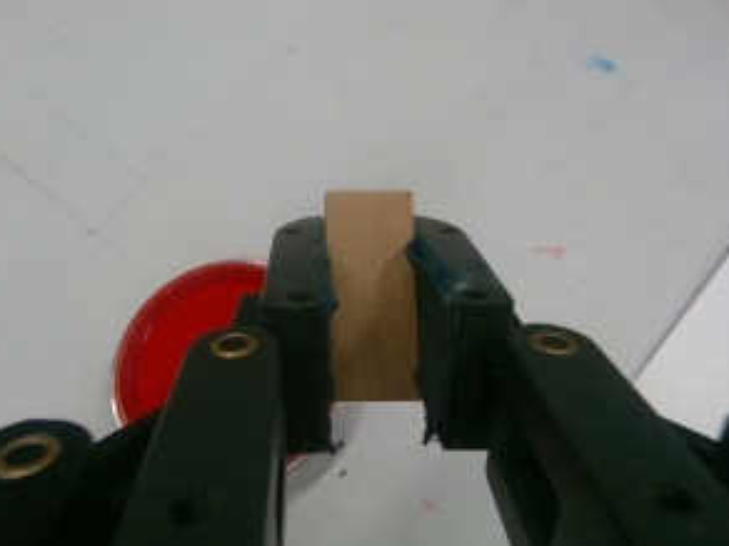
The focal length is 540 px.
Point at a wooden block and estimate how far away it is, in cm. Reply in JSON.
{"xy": [368, 215], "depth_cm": 10.2}
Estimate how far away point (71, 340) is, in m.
0.200
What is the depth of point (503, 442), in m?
0.083
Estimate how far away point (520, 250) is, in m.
0.202
